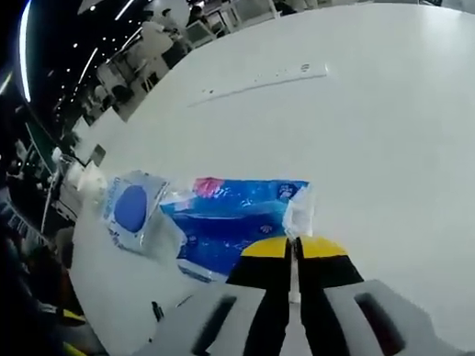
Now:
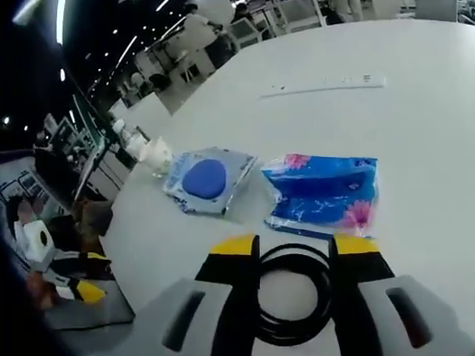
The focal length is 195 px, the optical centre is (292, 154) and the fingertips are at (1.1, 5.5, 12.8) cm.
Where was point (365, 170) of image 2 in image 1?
[273, 210]
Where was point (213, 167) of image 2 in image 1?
[137, 194]
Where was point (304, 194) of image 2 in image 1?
[210, 234]
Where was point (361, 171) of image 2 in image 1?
[269, 211]
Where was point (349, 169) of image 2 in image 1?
[258, 207]
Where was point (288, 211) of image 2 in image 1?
[197, 254]
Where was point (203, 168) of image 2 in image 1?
[129, 196]
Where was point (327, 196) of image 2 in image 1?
[237, 239]
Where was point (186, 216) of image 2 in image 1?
[121, 252]
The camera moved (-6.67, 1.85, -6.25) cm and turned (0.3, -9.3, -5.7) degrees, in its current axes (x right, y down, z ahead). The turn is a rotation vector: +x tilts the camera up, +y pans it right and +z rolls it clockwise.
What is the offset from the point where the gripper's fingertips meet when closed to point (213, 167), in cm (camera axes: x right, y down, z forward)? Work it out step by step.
In image 1: (137, 194)
Lens distortion: too large to triangulate
Depth by eye ≈ 31.9 cm
Right of the camera ≈ -13.8 cm
Down from the camera ≈ 2.3 cm
Offset = (right, down, depth) − fingertips = (-13.8, 2.3, 31.9) − (1.1, 5.5, 12.8) = (-14.9, -3.2, 19.1) cm
If I closed now, would that point be between the fingertips? no
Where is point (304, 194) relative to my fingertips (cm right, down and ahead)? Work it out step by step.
In image 1: (210, 234)
Lens distortion: too large to triangulate
Depth by eye ≈ 21.9 cm
Right of the camera = (x − centre x) × depth / focal length = (304 − 292) × 21.9 / 195 = 1.3 cm
Down from the camera = (y − centre y) × depth / focal length = (194 − 154) × 21.9 / 195 = 4.5 cm
Offset = (right, down, depth) − fingertips = (1.3, 4.5, 21.9) − (1.1, 5.5, 12.8) = (0.2, -1.0, 9.1) cm
If I closed now, would that point be between the fingertips? no
